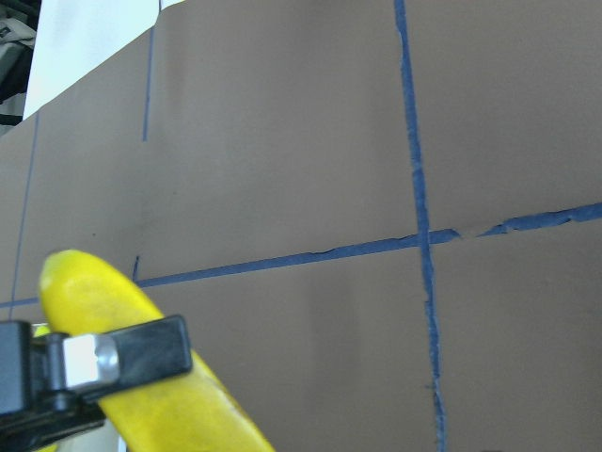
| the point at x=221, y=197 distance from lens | 0.502 metres |
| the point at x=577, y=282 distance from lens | 0.277 metres |
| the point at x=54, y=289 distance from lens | 0.164 metres |
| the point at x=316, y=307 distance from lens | 0.394 metres |
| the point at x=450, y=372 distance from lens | 0.314 metres |
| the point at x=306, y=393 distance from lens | 0.385 metres |
